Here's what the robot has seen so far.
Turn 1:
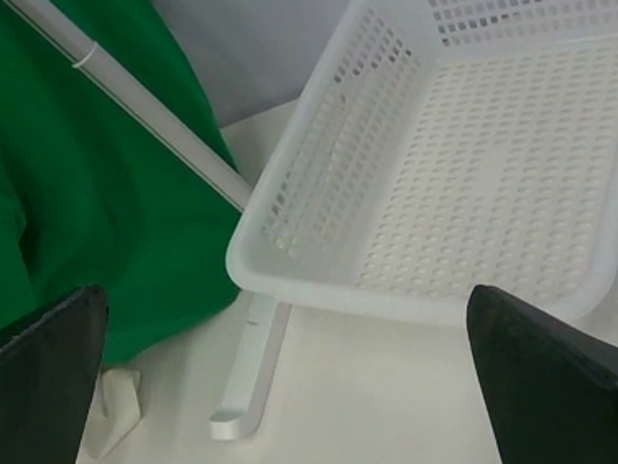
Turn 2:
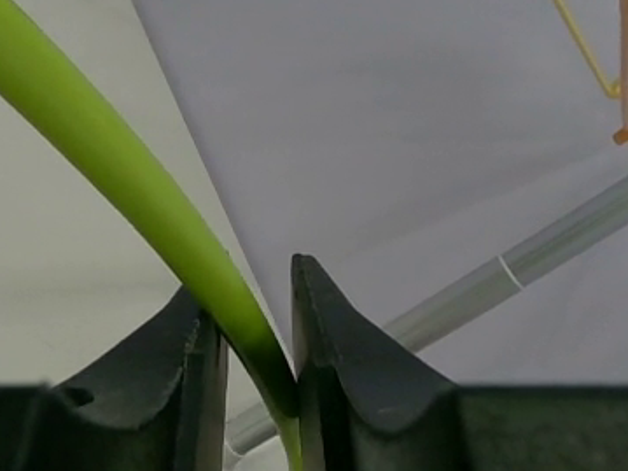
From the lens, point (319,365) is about 3.5 inches away.
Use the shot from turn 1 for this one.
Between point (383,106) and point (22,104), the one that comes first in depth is point (22,104).
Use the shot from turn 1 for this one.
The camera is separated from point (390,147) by 22.8 inches.
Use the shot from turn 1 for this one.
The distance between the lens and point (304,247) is 20.2 inches.
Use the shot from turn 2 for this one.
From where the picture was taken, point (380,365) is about 3.5 inches away.
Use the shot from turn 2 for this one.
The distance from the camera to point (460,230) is 25.1 inches.
